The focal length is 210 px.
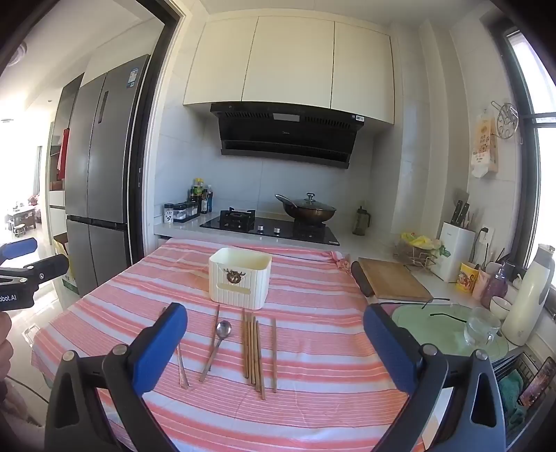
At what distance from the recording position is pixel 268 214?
1543mm

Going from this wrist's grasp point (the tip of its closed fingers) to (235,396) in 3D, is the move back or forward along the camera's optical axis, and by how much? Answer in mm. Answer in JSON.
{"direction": "forward", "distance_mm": 165}

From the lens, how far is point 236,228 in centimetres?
115.1

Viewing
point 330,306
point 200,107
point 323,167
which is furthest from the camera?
point 323,167

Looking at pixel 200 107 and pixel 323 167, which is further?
pixel 323 167

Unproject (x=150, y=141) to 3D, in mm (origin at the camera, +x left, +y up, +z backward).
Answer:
(617, 493, -858)

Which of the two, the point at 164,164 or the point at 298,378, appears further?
the point at 164,164

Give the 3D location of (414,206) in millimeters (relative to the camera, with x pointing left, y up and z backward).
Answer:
(-746, 180, -949)

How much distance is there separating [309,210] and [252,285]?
668 mm

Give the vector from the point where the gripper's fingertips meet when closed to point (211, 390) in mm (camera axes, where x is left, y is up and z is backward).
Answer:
(112, -228, -168)

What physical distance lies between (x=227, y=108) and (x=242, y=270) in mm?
982

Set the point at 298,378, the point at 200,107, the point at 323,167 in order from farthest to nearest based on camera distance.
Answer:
the point at 323,167
the point at 200,107
the point at 298,378

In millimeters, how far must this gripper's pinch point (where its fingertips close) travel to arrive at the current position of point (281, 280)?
633

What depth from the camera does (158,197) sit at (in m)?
1.04

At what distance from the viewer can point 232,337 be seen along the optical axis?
0.45 m

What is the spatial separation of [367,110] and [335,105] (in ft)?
0.62

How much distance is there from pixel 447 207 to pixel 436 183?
0.449ft

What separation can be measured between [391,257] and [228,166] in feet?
4.07

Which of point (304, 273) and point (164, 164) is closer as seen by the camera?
point (304, 273)

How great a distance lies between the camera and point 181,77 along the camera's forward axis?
0.91 m

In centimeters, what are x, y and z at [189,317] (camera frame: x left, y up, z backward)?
(21.5, -19.8, -49.0)

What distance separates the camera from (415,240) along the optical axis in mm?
826

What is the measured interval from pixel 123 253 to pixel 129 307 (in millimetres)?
771

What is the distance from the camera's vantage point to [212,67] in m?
0.95

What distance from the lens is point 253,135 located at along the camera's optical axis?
1259 millimetres

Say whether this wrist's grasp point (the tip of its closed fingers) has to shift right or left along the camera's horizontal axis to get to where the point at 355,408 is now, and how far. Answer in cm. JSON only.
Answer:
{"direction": "right", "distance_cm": 14.5}

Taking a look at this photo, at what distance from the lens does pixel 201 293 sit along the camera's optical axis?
0.60 metres
